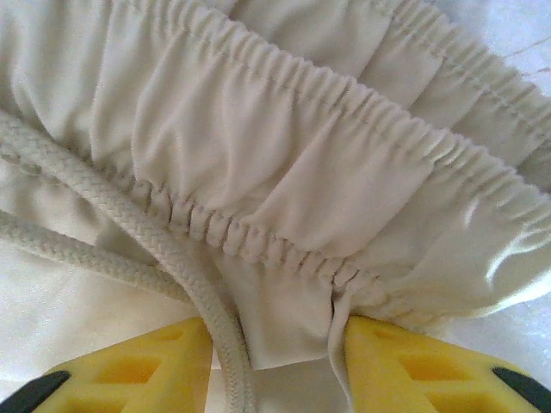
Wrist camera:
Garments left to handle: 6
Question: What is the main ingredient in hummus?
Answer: Chickpeas

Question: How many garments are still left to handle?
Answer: 6 garments

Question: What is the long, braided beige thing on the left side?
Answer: It is a drawstring cord.

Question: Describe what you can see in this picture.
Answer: Two yellow gripper fingers with black tips are at a piece of beige clothing with a gathered elastic waistband and a braided cord.

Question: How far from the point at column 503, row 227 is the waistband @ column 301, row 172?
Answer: 42 millimetres

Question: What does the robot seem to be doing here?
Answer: Handling a drawstring garment

